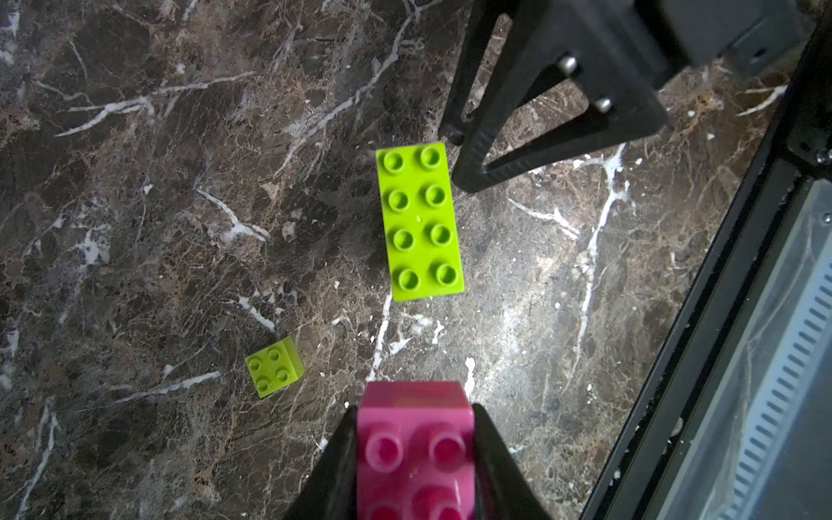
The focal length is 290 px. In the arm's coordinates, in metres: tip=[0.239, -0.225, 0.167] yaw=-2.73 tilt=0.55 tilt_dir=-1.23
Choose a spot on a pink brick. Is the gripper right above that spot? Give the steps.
Pink brick: at (414, 416)
Spot straight below the gripper: (409, 417)
Error right in the picture ≈ 0.000 m
Error up in the picture ≈ 0.008 m
Picture right, in the arm's axes = (cos(yaw), sin(yaw)) = (cos(-2.73), sin(-2.73)) = (-0.916, -0.400)
Picture up, in the arm's axes = (-sin(yaw), cos(yaw)) = (0.400, -0.916)
Move = error right · picture right + error up · picture up = 0.000 · (-0.916, -0.400) + 0.008 · (0.400, -0.916) = (0.003, -0.007) m
New position = tip + move = (0.239, -0.225) + (0.003, -0.007) = (0.242, -0.232) m
Distance to move = √(0.003² + (-0.007)²) = 0.008 m
Lined up (within 0.02 m)? 0.008 < 0.02, so yes
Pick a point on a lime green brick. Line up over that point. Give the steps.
Lime green brick: at (414, 179)
Spot straight below the gripper: (409, 417)
Error right in the picture ≈ 0.003 m
Error up in the picture ≈ 0.083 m
Picture right, in the arm's axes = (cos(yaw), sin(yaw)) = (cos(-2.73), sin(-2.73)) = (-0.916, -0.400)
Picture up, in the arm's axes = (-sin(yaw), cos(yaw)) = (0.400, -0.916)
Move = error right · picture right + error up · picture up = 0.003 · (-0.916, -0.400) + 0.083 · (0.400, -0.916) = (0.030, -0.077) m
New position = tip + move = (0.239, -0.225) + (0.030, -0.077) = (0.269, -0.302) m
Distance to move = √(0.030² + (-0.077)²) = 0.083 m
Lined up already (within 0.02 m)? 0.083 ≥ 0.02, so no
